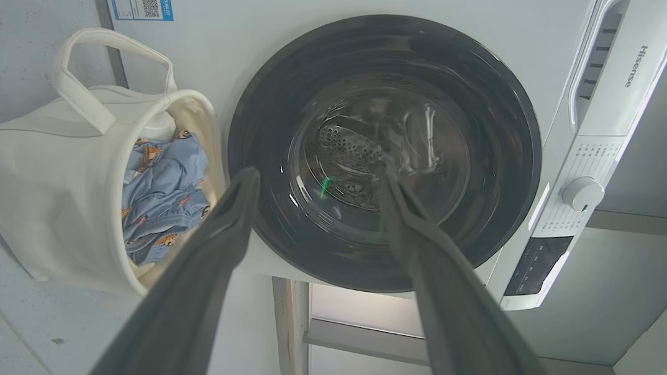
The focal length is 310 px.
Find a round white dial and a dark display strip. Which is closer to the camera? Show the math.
Round white dial: at (581, 194), depth: about 46.7 cm
Dark display strip: at (537, 266), depth: about 56.4 cm
Depths: 46.7 < 56.4
Closer: round white dial
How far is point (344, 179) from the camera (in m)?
0.620
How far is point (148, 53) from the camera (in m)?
0.409
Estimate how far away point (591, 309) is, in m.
1.669
